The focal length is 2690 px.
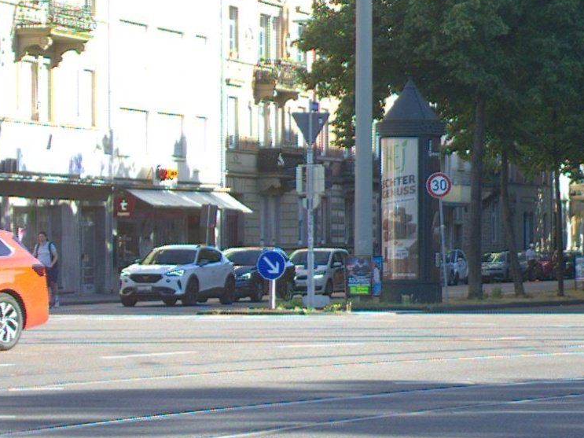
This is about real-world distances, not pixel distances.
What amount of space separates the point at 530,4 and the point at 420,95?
16.1 feet

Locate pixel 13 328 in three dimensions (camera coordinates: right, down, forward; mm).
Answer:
(-3112, 1214, 30164)

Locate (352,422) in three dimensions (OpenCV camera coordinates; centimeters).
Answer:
(43, 143, 1898)

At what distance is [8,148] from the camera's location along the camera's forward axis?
256 feet

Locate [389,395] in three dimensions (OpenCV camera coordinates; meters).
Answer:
(0.80, 1.46, 22.28)

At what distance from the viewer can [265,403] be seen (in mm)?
21259

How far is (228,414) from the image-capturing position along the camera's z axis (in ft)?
65.0

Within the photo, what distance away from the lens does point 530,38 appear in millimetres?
70415

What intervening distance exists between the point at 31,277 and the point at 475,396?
961cm

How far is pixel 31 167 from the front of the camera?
79.5 m

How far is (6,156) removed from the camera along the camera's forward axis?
256 ft

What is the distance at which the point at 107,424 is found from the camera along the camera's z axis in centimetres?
1904

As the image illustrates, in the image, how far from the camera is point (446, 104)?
2567 inches

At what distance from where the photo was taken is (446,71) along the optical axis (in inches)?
2797
